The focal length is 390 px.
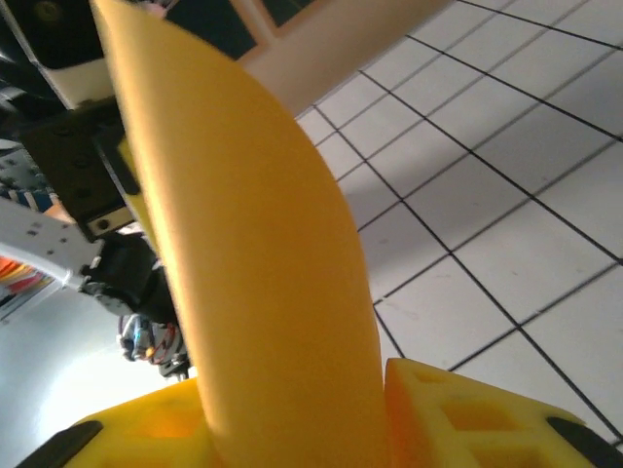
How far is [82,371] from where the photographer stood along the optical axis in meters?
0.60

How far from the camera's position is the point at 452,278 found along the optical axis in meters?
0.39

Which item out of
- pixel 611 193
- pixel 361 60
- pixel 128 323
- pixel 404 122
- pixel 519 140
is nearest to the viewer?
pixel 611 193

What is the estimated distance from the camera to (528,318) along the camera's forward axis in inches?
13.18

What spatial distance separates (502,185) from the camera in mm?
417

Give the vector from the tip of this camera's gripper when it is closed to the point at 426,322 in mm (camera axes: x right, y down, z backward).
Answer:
(112, 48, -284)

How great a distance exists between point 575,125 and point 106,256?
0.55 m

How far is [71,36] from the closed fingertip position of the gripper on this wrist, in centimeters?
15.2

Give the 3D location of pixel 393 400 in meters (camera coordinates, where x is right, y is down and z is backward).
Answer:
(0.017, 0.034, -0.080)

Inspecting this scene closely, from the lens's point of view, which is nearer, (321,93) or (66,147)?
(66,147)

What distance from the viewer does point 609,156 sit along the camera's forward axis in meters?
0.38

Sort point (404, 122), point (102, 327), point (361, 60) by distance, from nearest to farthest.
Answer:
point (404, 122)
point (102, 327)
point (361, 60)

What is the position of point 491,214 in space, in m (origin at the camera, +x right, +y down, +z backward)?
(0.191, -0.025, -0.405)

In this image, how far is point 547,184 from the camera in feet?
1.29

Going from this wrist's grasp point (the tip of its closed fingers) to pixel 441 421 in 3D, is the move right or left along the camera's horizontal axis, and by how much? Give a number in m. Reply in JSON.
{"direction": "right", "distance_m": 0.019}

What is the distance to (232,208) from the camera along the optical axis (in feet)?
0.20

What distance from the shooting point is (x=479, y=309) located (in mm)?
359

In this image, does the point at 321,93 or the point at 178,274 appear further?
the point at 321,93

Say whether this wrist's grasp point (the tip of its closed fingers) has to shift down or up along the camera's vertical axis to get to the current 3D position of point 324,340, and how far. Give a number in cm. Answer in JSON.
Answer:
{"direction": "up", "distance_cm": 1.6}

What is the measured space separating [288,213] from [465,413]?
0.05 meters

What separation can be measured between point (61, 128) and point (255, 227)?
14.2cm

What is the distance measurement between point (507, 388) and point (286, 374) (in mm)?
317

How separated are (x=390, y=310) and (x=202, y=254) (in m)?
0.36

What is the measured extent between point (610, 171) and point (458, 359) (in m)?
0.24

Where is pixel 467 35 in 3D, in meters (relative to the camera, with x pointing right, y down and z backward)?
(0.241, -0.311, -0.587)

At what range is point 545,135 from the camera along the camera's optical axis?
426 millimetres

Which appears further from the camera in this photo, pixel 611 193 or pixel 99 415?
pixel 611 193
